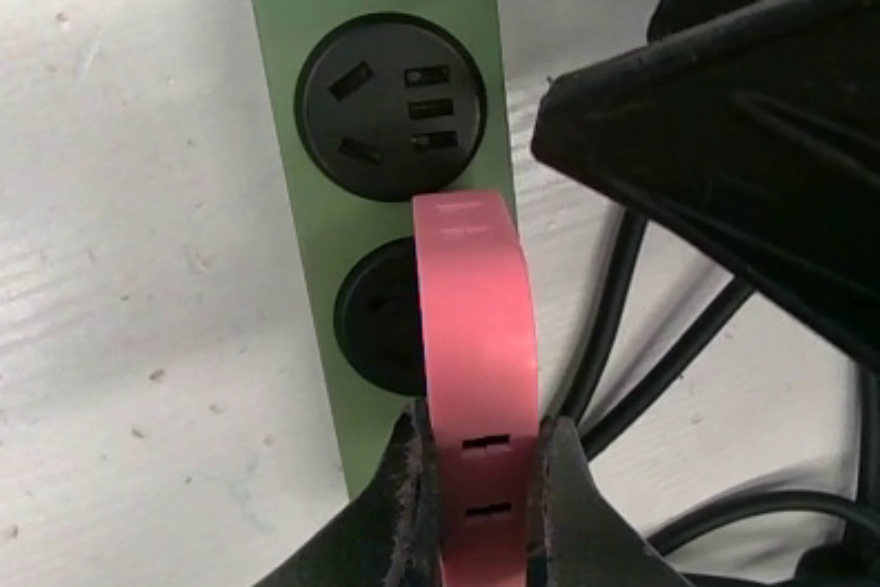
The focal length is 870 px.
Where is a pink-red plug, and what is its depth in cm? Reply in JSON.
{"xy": [472, 307], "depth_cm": 12.4}
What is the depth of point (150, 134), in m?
0.184
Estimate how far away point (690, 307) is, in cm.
25.1
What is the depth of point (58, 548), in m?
0.206
